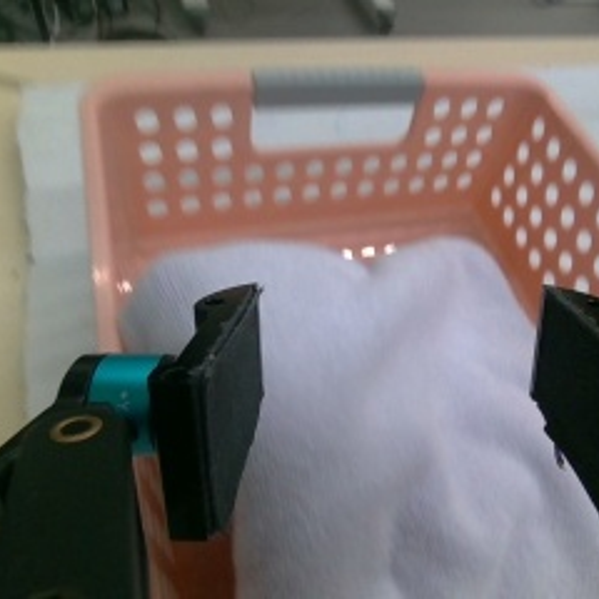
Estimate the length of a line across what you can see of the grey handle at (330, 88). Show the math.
Real size ~ 7.7 cm
Endpoints: (253, 88), (423, 88)
Apparent size = 423 - 253 = 170 px
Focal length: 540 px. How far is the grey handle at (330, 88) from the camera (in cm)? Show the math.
Distance from the camera = focal length * real size / apparent size = 540 * 7.7 / 170 = 24.5 cm
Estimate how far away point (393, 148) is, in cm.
26.8
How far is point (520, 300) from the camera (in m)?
0.284
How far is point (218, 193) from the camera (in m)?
0.254
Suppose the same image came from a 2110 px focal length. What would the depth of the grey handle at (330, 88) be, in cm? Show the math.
Distance from the camera = focal length * real size / apparent size = 2110 * 7.7 / 170 = 95.6 cm
